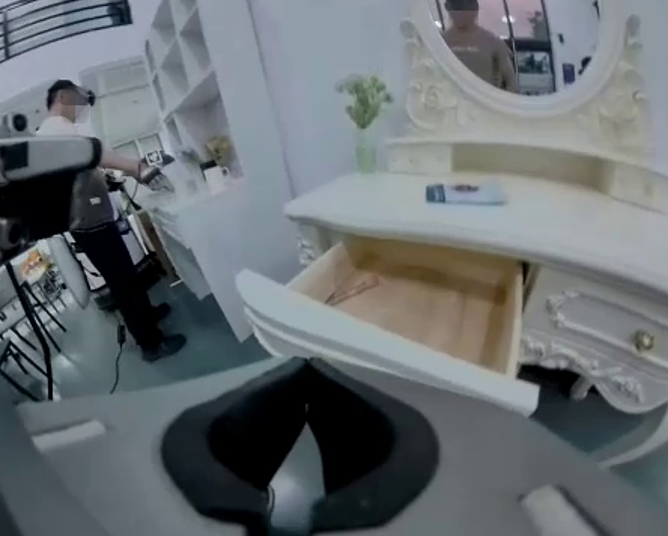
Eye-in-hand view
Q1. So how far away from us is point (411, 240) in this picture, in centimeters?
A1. It's about 36.9 centimeters away.

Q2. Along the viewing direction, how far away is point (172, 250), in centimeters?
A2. About 145.4 centimeters from the camera.

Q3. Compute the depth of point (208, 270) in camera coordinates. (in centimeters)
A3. Roughly 93.1 centimeters.

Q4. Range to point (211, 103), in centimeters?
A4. 119.3 centimeters or so.

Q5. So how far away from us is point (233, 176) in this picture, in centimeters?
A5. Point (233, 176) sits about 105.8 centimeters away.

